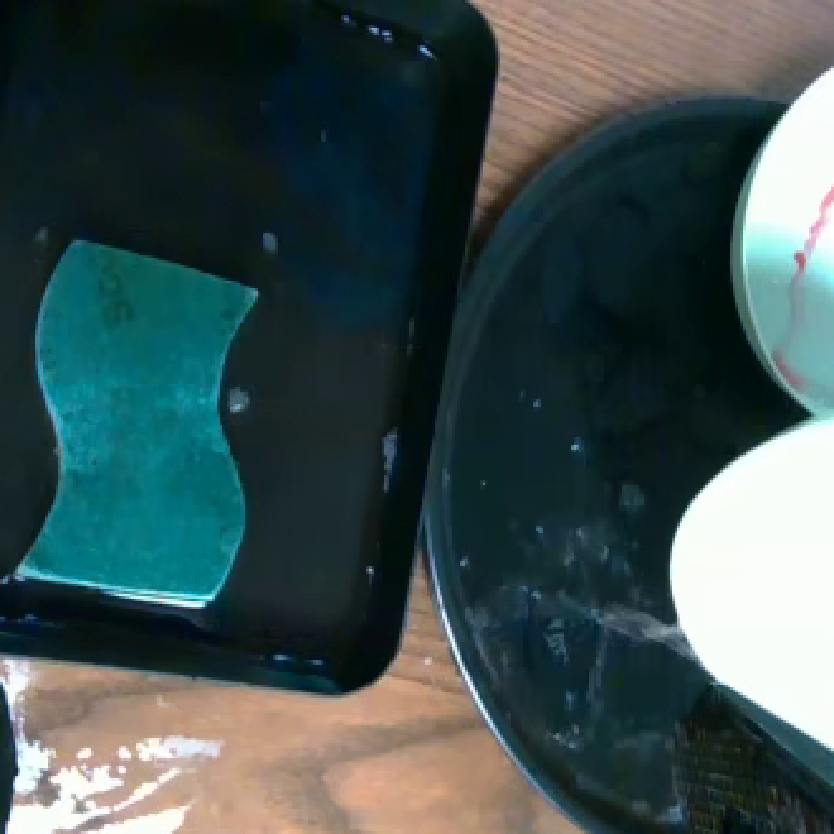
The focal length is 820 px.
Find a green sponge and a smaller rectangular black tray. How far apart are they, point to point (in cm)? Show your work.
Green sponge: at (142, 317), depth: about 30.5 cm
Smaller rectangular black tray: at (198, 120), depth: about 32.1 cm
Difference in the image plane: about 8.2 cm
Depth difference = 32.1 - 30.5 = 1.6 cm
Straight-line distance = sqrt(difference in the image plane^2 + depth difference^2) = sqrt(8.2^2 + 1.6^2) = 8.4 cm
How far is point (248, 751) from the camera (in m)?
0.320
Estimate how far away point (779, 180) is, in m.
0.370
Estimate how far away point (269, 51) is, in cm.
33.2
